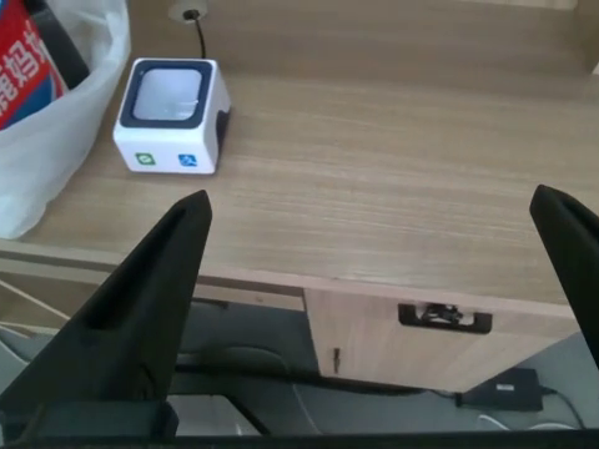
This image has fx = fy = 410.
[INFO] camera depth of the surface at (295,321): 108.6 cm.
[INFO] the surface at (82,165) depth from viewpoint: 47.1 cm.
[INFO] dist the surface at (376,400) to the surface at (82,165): 89.7 cm.
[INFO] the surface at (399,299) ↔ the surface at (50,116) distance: 39.7 cm.
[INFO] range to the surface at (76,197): 44.8 cm.
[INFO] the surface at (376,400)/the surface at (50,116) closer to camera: The surface at (50,116).
